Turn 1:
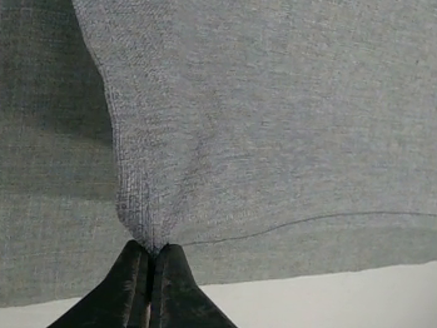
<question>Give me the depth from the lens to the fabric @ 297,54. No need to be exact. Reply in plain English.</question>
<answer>Depth: 24 cm.</answer>
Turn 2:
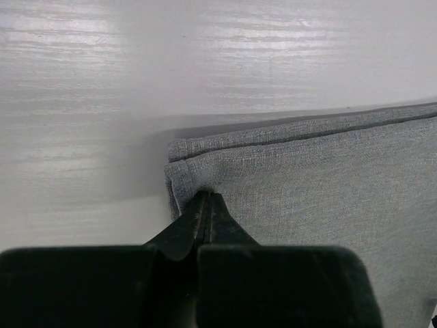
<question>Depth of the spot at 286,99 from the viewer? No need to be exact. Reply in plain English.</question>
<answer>15 cm.</answer>
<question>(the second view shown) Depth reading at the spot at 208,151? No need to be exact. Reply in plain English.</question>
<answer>About 15 cm.</answer>
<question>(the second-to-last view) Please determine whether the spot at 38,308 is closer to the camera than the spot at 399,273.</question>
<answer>Yes.</answer>
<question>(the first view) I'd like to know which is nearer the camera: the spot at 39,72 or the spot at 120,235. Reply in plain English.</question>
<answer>The spot at 39,72 is closer.</answer>
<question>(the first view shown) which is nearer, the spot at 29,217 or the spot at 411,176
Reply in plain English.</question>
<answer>I'd say the spot at 29,217.</answer>
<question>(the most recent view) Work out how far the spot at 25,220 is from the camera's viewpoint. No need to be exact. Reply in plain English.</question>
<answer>That's 14 cm.</answer>
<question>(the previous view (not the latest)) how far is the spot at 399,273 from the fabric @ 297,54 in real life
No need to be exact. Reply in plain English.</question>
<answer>About 23 cm.</answer>
